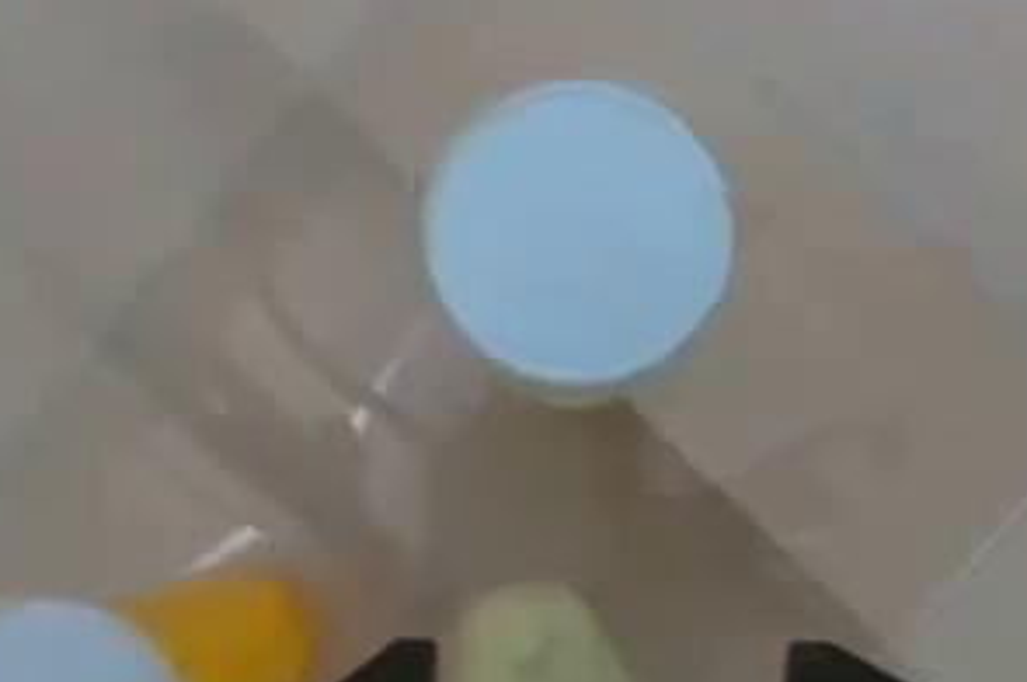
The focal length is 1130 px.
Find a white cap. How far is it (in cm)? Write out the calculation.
Pixel: (576, 200)
Edges: (469, 340), (684, 126)
Apparent span = sqrt((684 - 469)^2 + (340 - 126)^2) = 303 px
Physical span: about 2.6 cm
Distance from the camera = focal length * physical span / apparent span = 1130 * 2.6 / 303 = 9.7 cm
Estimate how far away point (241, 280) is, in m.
0.17
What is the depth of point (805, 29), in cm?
16.3
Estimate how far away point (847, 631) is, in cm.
16.5
